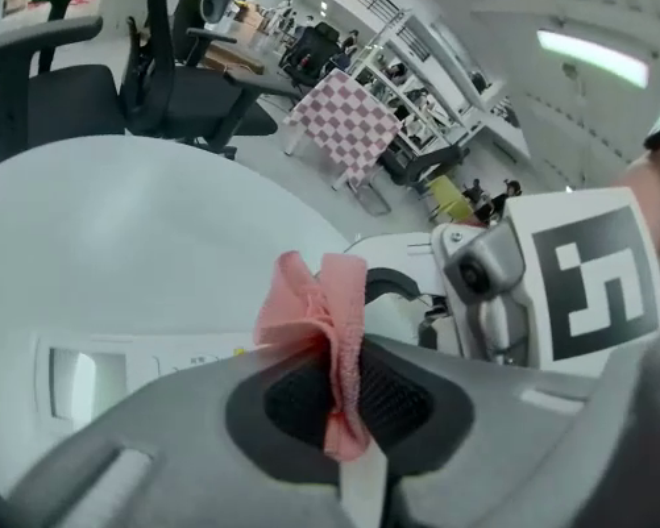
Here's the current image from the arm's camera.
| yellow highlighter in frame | false |
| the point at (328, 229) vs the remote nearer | can't see any remote |
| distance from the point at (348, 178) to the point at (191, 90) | 125.9 centimeters |
